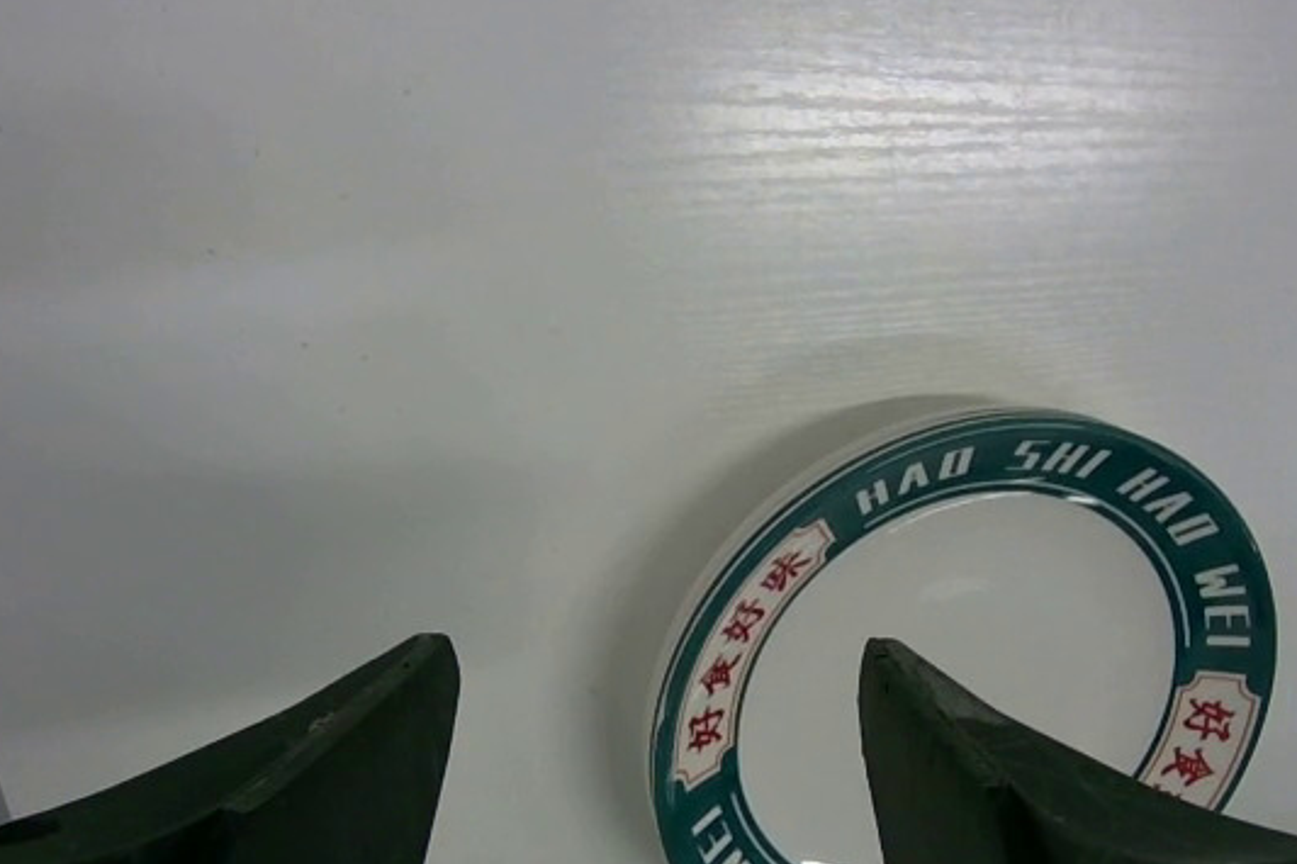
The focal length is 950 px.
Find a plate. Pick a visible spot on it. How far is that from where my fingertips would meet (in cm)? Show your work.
Where the fingertips would meet: at (652, 656), depth ≈ 14.9 cm
Plate: at (1037, 548), depth ≈ 28.3 cm
Forward = object depth − fingertip depth = 28.3 − 14.9 = 13.4 cm
Right of the fingertips ≈ 11.0 cm
Down from the fingertips ≈ -1.7 cm
Total distance = √(forward² + right² + down²) = √(13.4² + 11.0² + (-1.7)²) = 17.4 cm
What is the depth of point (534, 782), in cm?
28.7
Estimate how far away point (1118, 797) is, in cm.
8.3
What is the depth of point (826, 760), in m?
0.298
